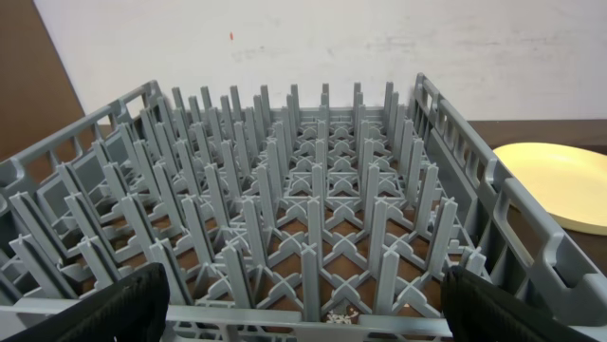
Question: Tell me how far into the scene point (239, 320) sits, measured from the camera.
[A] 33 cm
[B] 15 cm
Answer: B

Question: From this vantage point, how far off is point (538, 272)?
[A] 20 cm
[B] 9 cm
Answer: A

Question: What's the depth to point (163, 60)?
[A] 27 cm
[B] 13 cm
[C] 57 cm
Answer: C

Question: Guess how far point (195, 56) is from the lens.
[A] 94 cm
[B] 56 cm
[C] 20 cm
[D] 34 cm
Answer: B

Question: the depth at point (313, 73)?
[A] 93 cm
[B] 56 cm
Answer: B

